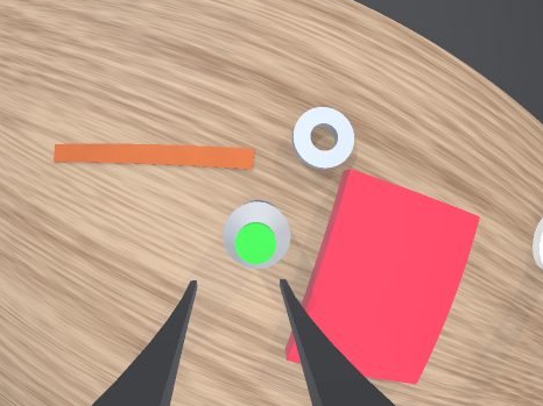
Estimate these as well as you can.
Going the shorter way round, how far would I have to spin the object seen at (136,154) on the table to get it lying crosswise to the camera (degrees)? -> 4°
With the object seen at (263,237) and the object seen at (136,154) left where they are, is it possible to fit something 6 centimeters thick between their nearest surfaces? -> no
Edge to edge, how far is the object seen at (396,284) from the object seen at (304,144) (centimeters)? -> 1 centimeter
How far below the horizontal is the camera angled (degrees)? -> 88°
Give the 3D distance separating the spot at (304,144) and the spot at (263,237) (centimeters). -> 16 centimeters
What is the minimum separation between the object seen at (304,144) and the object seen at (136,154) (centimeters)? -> 5 centimeters
